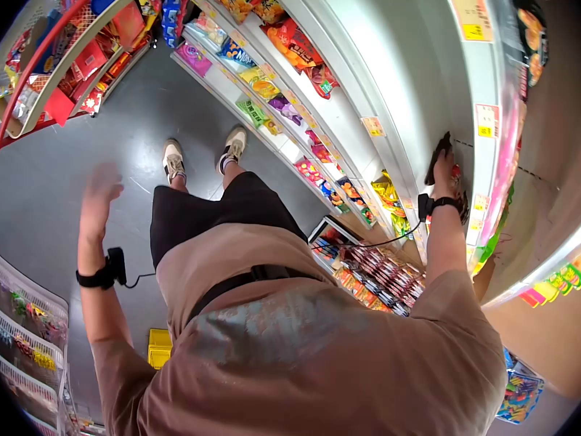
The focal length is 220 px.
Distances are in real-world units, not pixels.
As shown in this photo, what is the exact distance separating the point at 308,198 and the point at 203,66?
1.15 meters

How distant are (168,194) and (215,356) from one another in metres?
0.59

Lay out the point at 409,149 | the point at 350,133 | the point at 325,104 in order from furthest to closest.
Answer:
the point at 350,133, the point at 325,104, the point at 409,149

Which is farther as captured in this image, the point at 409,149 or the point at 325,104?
the point at 325,104

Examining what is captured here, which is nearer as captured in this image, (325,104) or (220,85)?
(325,104)

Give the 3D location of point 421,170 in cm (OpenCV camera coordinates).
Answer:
(35.0, -12.4, 51.6)

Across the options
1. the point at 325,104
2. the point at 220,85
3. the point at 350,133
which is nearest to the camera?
the point at 325,104

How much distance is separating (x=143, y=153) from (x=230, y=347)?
3.557 feet

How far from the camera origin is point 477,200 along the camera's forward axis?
0.937 ft

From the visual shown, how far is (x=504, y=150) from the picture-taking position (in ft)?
0.61

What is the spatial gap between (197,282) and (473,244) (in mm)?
612

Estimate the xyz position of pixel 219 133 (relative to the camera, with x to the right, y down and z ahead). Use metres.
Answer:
(-0.376, -0.435, 1.062)

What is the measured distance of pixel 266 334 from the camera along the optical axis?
0.24 metres

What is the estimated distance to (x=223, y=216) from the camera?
596mm

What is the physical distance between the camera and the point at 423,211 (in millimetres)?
480

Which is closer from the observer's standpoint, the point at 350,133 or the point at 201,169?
the point at 350,133

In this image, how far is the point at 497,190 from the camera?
0.26 m

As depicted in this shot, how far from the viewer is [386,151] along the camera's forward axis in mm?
436

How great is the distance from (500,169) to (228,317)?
0.43m

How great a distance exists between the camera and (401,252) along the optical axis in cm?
125.6

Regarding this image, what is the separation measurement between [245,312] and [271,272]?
0.276 ft

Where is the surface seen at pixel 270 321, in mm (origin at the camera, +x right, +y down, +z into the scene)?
(-25, 126, 251)

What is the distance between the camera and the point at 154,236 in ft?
1.75
